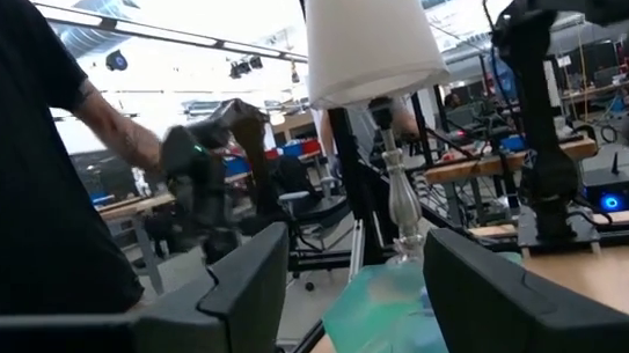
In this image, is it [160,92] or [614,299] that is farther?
[160,92]

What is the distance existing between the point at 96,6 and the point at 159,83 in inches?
87.26

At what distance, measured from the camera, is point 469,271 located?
77 mm

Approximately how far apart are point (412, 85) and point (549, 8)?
0.230m

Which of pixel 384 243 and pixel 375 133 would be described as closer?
pixel 375 133

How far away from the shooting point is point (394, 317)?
590 mm

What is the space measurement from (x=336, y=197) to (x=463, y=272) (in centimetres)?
332.1

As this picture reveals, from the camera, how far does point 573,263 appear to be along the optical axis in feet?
1.979

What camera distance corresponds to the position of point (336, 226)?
10.386ft

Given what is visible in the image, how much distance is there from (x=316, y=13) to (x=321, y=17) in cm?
1.7

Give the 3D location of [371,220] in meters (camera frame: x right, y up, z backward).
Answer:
(0.124, -0.096, -0.823)

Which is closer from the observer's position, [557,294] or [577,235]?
[557,294]

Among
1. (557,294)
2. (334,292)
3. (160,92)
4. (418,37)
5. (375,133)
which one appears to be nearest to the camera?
(557,294)

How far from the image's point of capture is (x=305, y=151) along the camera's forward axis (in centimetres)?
529.7

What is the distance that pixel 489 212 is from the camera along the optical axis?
2881 mm

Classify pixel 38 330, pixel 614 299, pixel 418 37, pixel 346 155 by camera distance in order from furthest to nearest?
pixel 346 155, pixel 418 37, pixel 614 299, pixel 38 330

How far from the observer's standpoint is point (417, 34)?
23.45 inches

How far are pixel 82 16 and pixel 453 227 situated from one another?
3.112 m

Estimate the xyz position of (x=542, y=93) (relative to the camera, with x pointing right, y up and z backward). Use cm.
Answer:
(38.2, 14.0, -61.8)

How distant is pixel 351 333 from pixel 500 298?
1.621 ft

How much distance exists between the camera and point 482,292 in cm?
7.3

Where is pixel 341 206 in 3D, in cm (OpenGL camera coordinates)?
(22.4, -25.0, -315.1)

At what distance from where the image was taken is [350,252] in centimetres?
91.5
